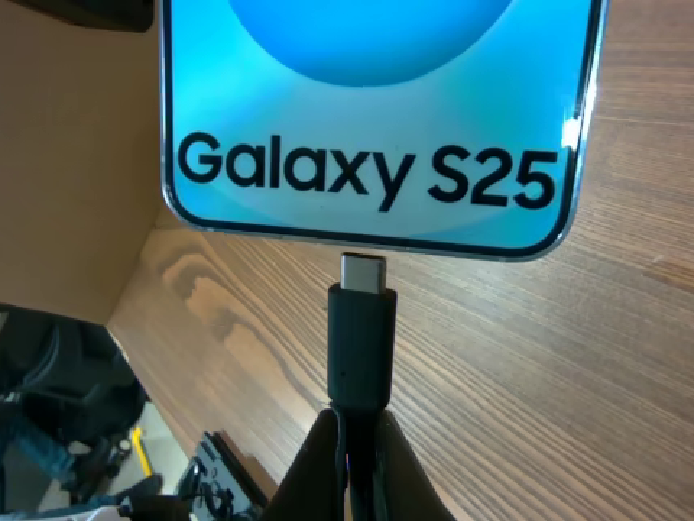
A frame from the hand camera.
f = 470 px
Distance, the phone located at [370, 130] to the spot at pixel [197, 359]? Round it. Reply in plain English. 63cm
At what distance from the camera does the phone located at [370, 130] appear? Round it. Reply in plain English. It's 7cm away.
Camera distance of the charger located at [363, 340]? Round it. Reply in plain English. Close to 9cm.
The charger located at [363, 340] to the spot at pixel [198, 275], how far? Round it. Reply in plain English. Just about 65cm.
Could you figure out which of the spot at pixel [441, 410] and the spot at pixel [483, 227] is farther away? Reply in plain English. That's the spot at pixel [441, 410].
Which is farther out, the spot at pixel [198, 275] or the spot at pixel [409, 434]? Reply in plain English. The spot at pixel [198, 275] is further away.
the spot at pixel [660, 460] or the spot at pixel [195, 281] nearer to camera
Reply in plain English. That's the spot at pixel [660, 460].
